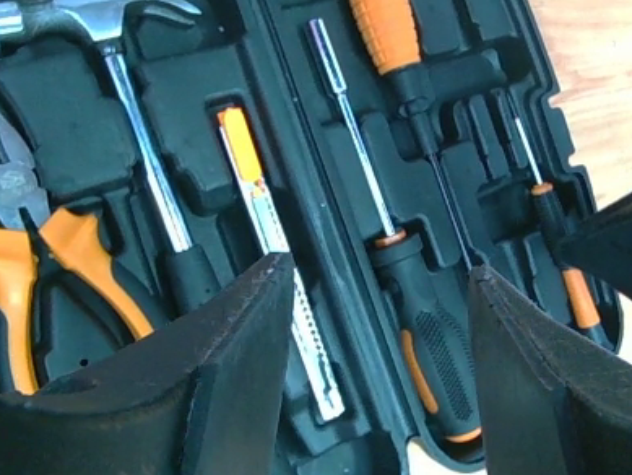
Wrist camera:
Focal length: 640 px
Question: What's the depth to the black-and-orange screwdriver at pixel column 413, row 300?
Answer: approximately 27.4 centimetres

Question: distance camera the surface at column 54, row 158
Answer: approximately 22.2 centimetres

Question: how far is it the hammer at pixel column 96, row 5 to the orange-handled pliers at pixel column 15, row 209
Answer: approximately 7.7 centimetres

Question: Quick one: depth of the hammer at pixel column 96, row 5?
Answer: approximately 23.1 centimetres

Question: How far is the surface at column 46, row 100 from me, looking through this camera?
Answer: approximately 22.1 centimetres

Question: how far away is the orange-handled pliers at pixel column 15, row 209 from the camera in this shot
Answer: approximately 21.9 centimetres

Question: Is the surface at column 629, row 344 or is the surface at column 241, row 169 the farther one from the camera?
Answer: the surface at column 629, row 344

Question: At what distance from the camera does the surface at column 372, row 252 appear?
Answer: approximately 27.4 centimetres

